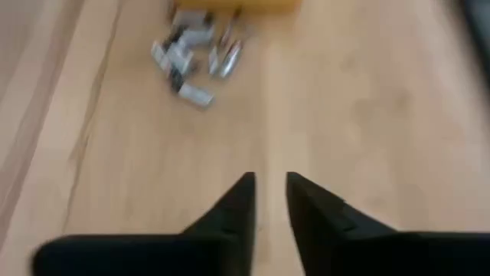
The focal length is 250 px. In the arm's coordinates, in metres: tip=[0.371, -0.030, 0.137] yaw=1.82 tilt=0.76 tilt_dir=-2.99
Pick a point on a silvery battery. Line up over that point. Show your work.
Silvery battery: pixel (191, 93)
Spot straight below the gripper: (243, 216)
Gap right in the image ≈ -0.060 m
Gap up in the image ≈ 0.133 m
Image right, in the arm's axes = (cos(yaw), sin(yaw)) = (cos(1.82), sin(1.82)) = (-0.247, 0.969)
Image up, in the arm's axes = (-sin(yaw), cos(yaw)) = (-0.969, -0.247)
Move = gap right × image right + gap up × image up = -0.060 × (-0.247, 0.969) + 0.133 × (-0.969, -0.247) = (-0.114, -0.091) m
Goal = tip + move = (0.371, -0.030) + (-0.114, -0.091) = (0.257, -0.121) m
Length of the move = √((-0.114)² + (-0.091)²) = 0.146 m
Lined up to begin with (within 0.02 m)? 0.146 ≥ 0.02, so no
